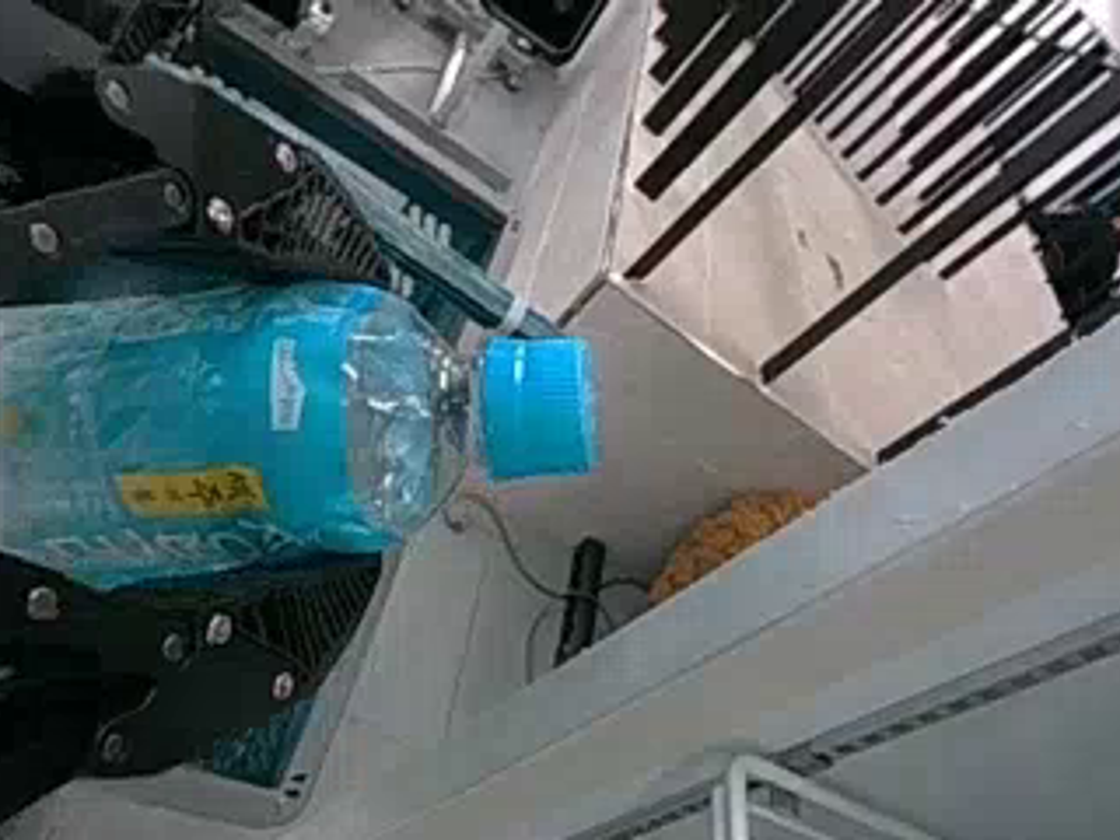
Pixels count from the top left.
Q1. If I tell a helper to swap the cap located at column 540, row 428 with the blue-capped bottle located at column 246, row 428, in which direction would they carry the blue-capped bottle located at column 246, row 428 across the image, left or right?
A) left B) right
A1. B

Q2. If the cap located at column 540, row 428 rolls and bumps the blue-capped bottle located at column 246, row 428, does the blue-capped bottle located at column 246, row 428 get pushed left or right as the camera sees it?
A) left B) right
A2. A

